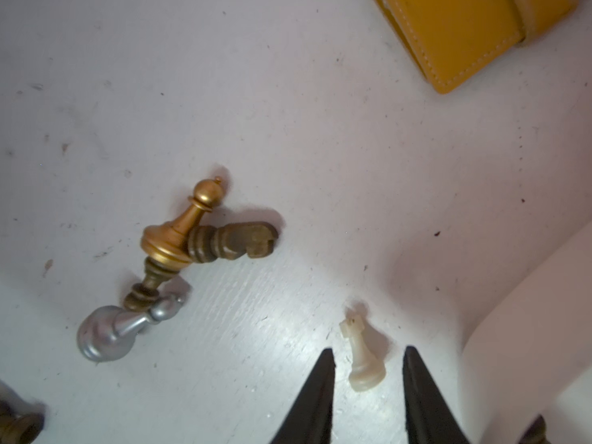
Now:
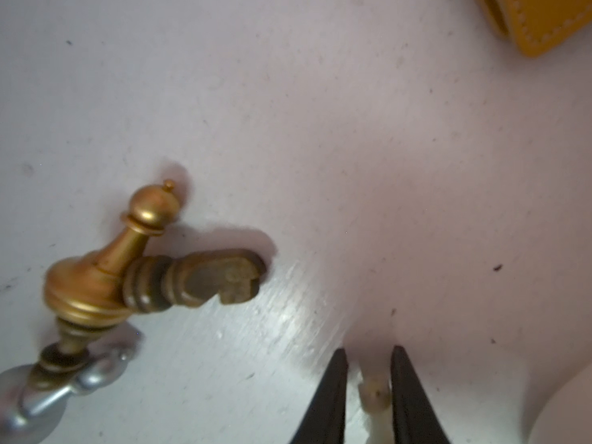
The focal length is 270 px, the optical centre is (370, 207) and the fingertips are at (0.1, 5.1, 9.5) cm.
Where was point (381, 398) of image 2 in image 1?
[356, 324]
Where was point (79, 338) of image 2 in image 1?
[157, 277]
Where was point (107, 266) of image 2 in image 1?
[178, 228]
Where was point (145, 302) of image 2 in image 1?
[200, 253]
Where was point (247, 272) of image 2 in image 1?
[265, 235]
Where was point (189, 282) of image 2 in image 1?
[229, 239]
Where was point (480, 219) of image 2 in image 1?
[422, 199]
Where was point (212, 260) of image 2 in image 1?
[244, 226]
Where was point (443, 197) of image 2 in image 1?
[397, 185]
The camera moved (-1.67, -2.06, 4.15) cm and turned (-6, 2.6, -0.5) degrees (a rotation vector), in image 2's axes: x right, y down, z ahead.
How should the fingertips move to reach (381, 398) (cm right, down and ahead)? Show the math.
Same point in image 1: (356, 324)
Lens distortion: small
Without the rotation = (356, 324) rotated by (6, -2.6, 0.5) degrees = (344, 292)
Disparity in y = 292 - 398 = -106 px
Pixels from centre = 292 - 207 = 85 px
Depth = (focal length * move down - pixels from centre * move ahead) / disparity = (270 * (-2.06) - 85 * 4.15) / (-106) = (-556.2 - 352.75) / (-106) = -908.95 / (-106) = 8.6 cm
Right of the camera ≈ 0.4 cm
Down from the camera ≈ 5.7 cm
Offset = (right, down, depth) - fingertips = (0.4, 5.7, 8.6) - (0.1, 5.1, 9.5) = (0.3, 0.6, -0.9) cm
Between the fingers? yes
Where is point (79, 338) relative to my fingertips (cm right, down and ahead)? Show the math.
Same point in image 1: (157, 277)
Lens distortion: small
Without the rotation = (157, 277) rotated by (6, -2.6, 0.5) degrees = (141, 248)
Disparity in y = 248 - 338 = -90 px
Pixels from centre = 248 - 207 = 41 px
Depth = (focal length * move down - pixels from centre * move ahead) / disparity = (270 * (-2.06) - 41 * 4.15) / (-90) = (-556.2 - 170.15) / (-90) = -726.35 / (-90) = 8.1 cm
Right of the camera ≈ -8.7 cm
Down from the camera ≈ 3.7 cm
Offset = (right, down, depth) - fingertips = (-8.7, 3.7, 8.1) - (0.1, 5.1, 9.5) = (-8.8, -1.4, -1.4) cm
Between the fingers? no
